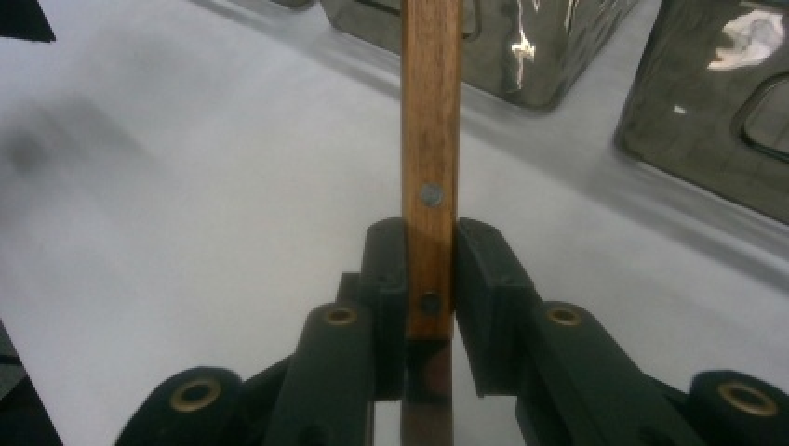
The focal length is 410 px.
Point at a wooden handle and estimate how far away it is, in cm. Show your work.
Location: (419, 58)
Edge pixels: (402, 170), (456, 170)
Apparent size = 456 - 402 = 54 px
Actual size ≈ 1.2 cm
Distance from the camera = focal length · actual size / apparent size = 410 · 1.2 / 54 = 9.1 cm
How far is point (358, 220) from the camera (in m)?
0.18
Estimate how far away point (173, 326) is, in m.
0.18
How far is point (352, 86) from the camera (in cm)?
22.2
